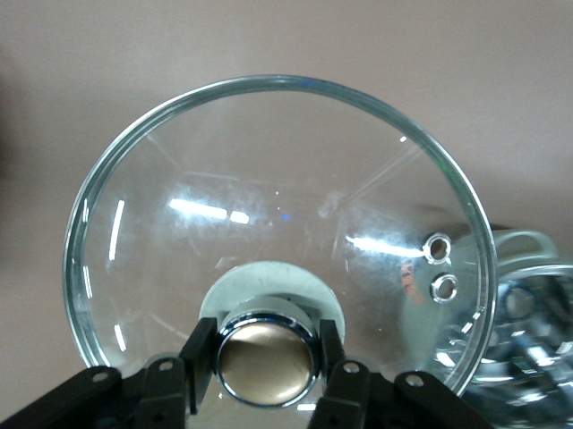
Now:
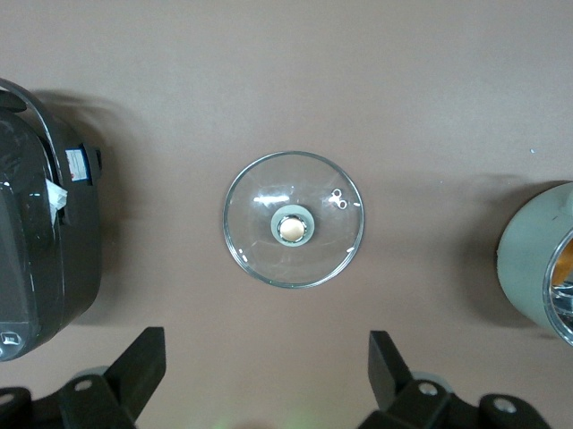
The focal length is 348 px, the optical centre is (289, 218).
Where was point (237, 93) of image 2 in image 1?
[130, 47]
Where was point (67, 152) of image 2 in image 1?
out of view
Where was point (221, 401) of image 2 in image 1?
hidden
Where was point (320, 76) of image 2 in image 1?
[230, 44]
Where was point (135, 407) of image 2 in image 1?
on the gripper
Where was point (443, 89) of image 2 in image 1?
[378, 87]
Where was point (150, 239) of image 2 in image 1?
[17, 204]
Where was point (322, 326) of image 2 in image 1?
hidden
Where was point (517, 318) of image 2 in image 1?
hidden
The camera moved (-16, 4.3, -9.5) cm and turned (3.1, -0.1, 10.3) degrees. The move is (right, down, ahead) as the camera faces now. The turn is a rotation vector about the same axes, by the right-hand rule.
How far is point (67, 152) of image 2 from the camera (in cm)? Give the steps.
Same point in image 1: out of view, so can't triangulate
Estimated depth ≈ 47.4 cm
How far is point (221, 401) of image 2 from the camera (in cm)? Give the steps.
Same point in image 1: hidden, so can't triangulate
Estimated depth ≈ 67.9 cm
